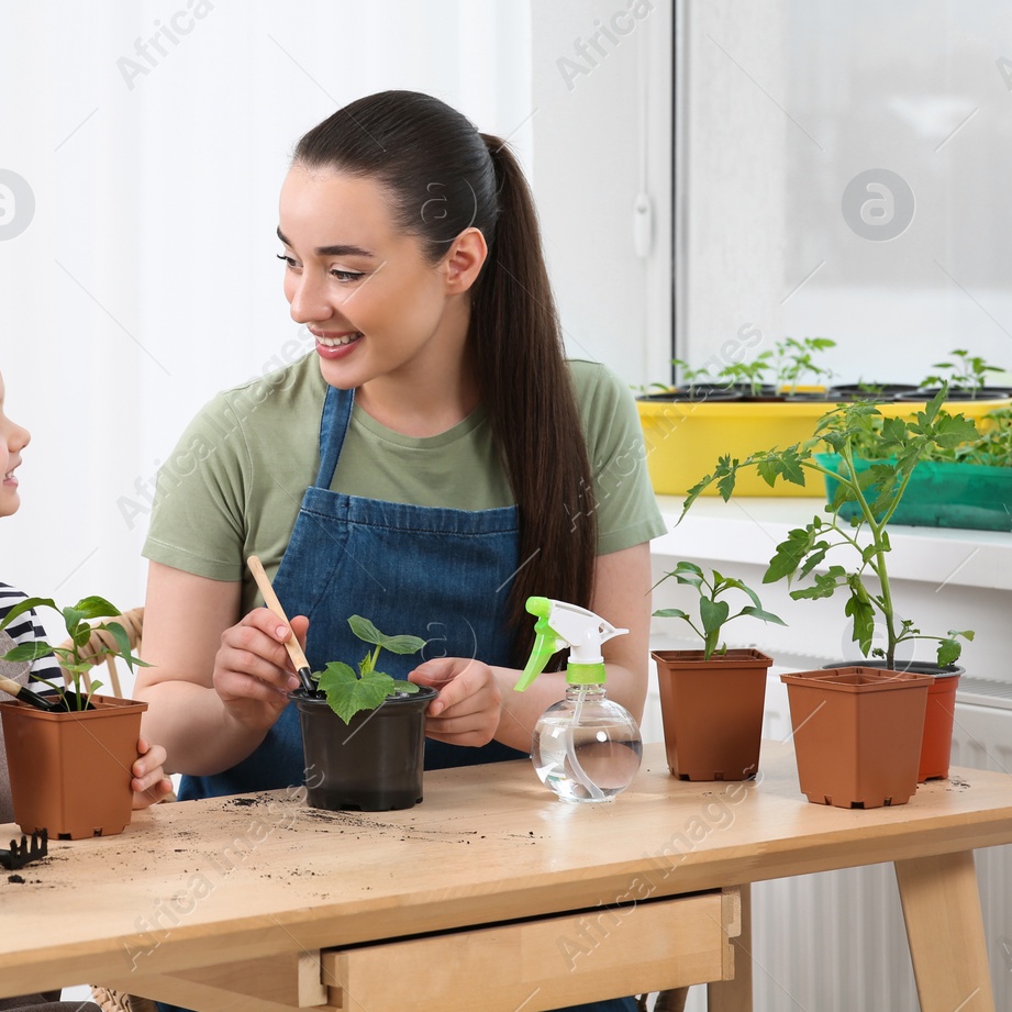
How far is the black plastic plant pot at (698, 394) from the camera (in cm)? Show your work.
Edge pixels: (640, 396), (743, 392)
True span: about 9.8 cm
Span in pixels = sqrt((743 - 640)^2 + (396 - 392)^2) = 103 px
Focal length: about 5310 px
Distance = focal length * true span / span in pixels = 5310 * 9.8 / 103 = 505.2 cm
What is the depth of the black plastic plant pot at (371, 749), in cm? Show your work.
Edge pixels: (290, 695), (436, 695)
True span: about 11.2 cm
Span in pixels = 436 - 290 = 146 px
Distance = focal length * true span / span in pixels = 5310 * 11.2 / 146 = 407.3 cm
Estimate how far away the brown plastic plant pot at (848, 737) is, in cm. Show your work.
Edge pixels: (781, 680), (933, 680)
True span: about 11.7 cm
Span in pixels = 933 - 781 = 152 px
Distance = focal length * true span / span in pixels = 5310 * 11.7 / 152 = 408.7 cm
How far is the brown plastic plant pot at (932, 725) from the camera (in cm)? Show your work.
Edge pixels: (827, 667), (962, 668)
True span: about 10.6 cm
Span in pixels = sqrt((962 - 827)^2 + (668 - 667)^2) = 135 px
Distance = focal length * true span / span in pixels = 5310 * 10.6 / 135 = 416.9 cm
